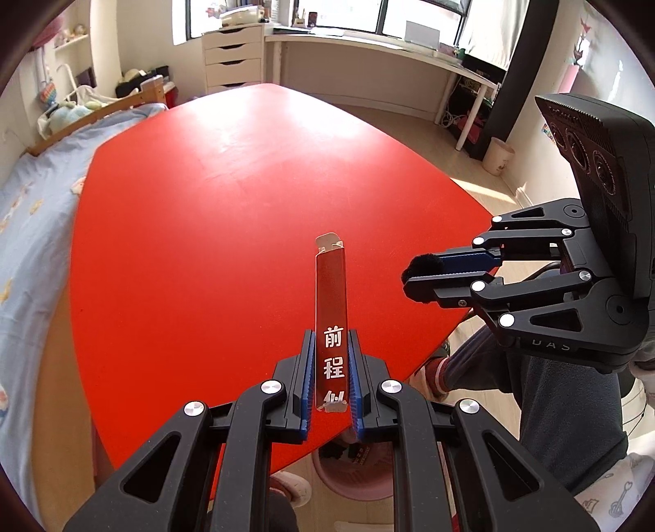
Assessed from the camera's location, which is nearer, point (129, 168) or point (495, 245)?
point (495, 245)

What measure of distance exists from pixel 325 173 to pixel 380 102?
73.73 inches

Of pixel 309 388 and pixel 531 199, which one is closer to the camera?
pixel 309 388

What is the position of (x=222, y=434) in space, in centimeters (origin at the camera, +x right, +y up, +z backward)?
(-3.4, -5.0, -6.4)

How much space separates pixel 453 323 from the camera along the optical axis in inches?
8.01

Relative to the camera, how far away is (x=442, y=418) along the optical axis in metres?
0.068

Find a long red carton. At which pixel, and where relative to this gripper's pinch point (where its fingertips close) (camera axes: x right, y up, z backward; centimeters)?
(330, 311), offset (0.0, 1.8, 1.2)

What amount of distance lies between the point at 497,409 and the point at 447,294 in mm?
779

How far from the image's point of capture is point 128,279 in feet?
0.625

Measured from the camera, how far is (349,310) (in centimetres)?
20.1

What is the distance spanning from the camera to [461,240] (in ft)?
0.864

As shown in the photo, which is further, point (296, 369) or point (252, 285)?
point (252, 285)

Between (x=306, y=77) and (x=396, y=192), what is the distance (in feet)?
6.003

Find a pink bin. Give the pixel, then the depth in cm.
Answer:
[352,471], 45.5 cm

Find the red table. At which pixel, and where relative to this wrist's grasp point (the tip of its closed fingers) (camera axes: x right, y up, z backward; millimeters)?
[197, 213], offset (-147, 105, -114)

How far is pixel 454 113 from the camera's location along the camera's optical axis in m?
1.518

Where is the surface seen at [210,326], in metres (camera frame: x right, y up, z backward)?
(-0.095, -0.039, -0.181)

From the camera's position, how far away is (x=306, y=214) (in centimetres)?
25.6

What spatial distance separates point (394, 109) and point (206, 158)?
1941 millimetres

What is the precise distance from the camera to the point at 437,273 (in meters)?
0.154
